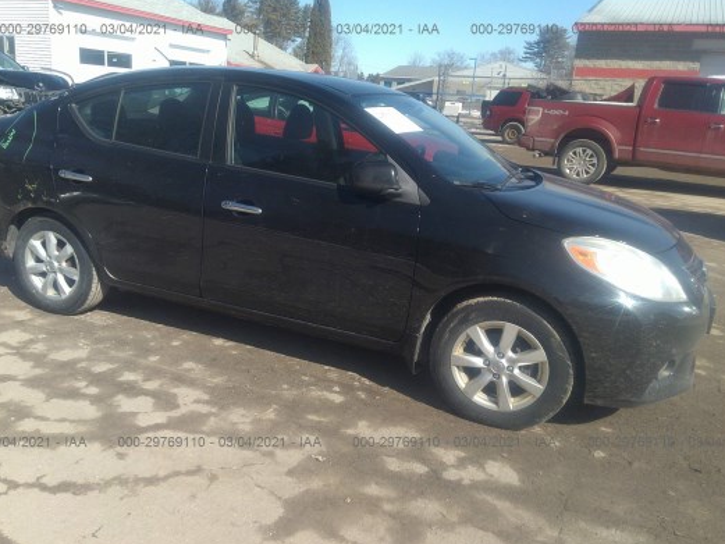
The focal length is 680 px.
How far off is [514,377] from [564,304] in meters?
0.46

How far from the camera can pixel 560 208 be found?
142 inches

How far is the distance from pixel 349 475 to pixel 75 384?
1.67 metres

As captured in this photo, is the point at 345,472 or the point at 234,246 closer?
the point at 345,472

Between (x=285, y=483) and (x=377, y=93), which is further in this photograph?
(x=377, y=93)

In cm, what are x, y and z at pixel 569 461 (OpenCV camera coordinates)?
(100, 92, 331)

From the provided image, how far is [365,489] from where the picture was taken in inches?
117

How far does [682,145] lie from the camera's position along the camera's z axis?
11.9 m

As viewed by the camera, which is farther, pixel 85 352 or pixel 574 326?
pixel 85 352

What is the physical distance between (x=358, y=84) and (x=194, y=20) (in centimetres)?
2761

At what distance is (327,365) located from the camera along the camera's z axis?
13.6 ft

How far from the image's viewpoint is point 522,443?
3.43m

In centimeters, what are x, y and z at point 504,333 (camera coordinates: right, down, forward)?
(71, 31, 342)

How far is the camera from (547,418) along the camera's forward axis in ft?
11.3

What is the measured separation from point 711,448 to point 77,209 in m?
3.94

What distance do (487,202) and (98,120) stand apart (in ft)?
8.43

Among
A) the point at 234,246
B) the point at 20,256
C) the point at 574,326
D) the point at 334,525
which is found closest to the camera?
the point at 334,525

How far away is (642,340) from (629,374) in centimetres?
19

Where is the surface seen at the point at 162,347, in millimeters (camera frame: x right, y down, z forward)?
(-1270, 476, 4247)

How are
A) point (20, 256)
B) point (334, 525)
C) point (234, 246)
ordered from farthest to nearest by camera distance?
point (20, 256) > point (234, 246) > point (334, 525)

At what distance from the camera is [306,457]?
125 inches

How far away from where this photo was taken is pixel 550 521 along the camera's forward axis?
9.36ft

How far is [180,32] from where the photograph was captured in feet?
91.7
